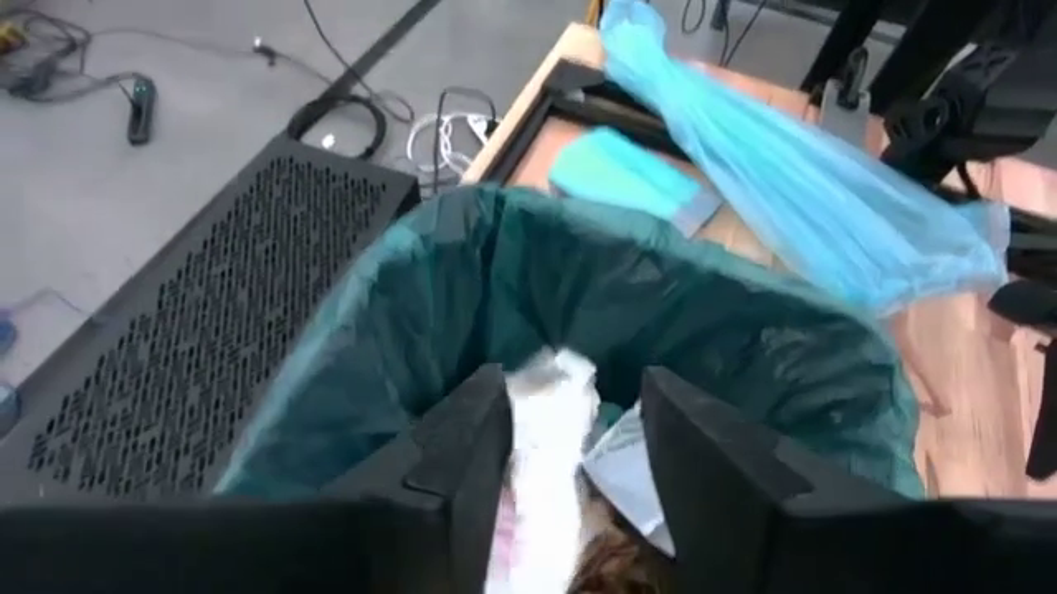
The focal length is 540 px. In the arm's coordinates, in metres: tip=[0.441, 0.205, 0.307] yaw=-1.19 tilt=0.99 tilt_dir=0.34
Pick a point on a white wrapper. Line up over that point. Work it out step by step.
White wrapper: at (545, 438)
Going straight down, the gripper lands at: (539, 547)
Offset right in the picture ≈ 0.003 m
Offset up in the picture ≈ 0.044 m
Picture right, in the arm's axes = (cos(yaw), sin(yaw)) = (cos(-1.19), sin(-1.19)) = (0.372, -0.928)
Picture up, in the arm's axes = (-sin(yaw), cos(yaw)) = (0.928, 0.372)
Move = offset right × picture right + offset up × picture up = 0.003 × (0.372, -0.928) + 0.044 × (0.928, 0.372) = (0.042, 0.014) m
New position = tip + move = (0.441, 0.205) + (0.042, 0.014) = (0.483, 0.219) m
Length of the move = √(0.042² + 0.014²) = 0.044 m
Already lined up (within 0.02 m)? 0.044 ≥ 0.02, so no
